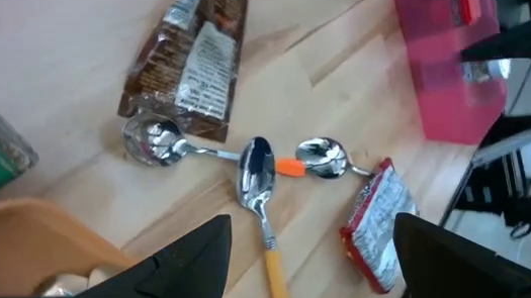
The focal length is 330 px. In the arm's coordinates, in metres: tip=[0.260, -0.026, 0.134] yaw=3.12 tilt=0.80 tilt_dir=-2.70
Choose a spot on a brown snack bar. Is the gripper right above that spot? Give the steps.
Brown snack bar: pixel (182, 79)
Spot straight below the gripper: (150, 195)
Offset right in the picture ~ 0.020 m
Offset up in the picture ~ 0.080 m
Picture right, in the arm's axes = (cos(yaw), sin(yaw)) = (cos(3.12), sin(3.12)) = (-1.000, 0.022)
Picture up, in the arm's axes = (-sin(yaw), cos(yaw)) = (-0.022, -1.000)
Move = offset right * picture right + offset up * picture up = 0.020 * (-1.000, 0.022) + 0.080 * (-0.022, -1.000) = (-0.022, -0.080) m
New position = tip + move = (0.260, -0.026) + (-0.022, -0.080) = (0.238, -0.106) m
Length of the move = sqrt((-0.022)**2 + (-0.080)**2) = 0.083 m
Lined up (within 0.02 m)? 0.083 >= 0.02, so no
